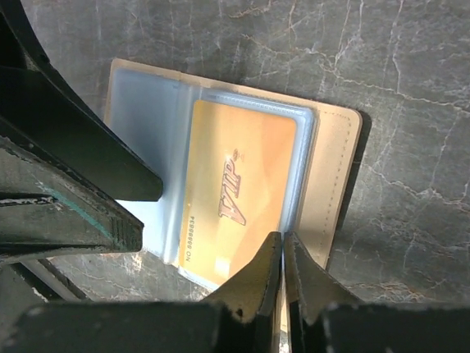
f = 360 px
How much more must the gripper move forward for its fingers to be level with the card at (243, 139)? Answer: 4.0 centimetres
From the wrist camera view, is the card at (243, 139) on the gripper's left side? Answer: yes
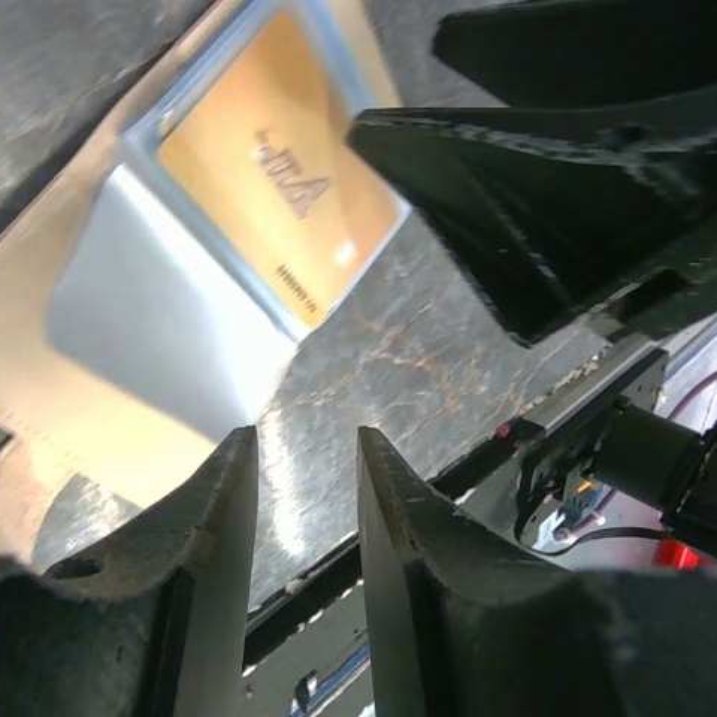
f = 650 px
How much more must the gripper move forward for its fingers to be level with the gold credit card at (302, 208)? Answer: 8.4 centimetres
